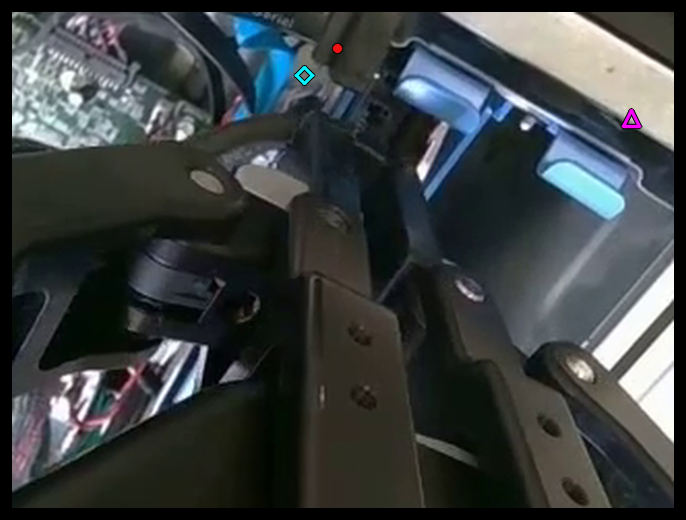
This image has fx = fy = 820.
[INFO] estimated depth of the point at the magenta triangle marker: 135 millimetres.
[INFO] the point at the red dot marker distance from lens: 121 millimetres.
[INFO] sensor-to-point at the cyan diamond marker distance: 193 millimetres.
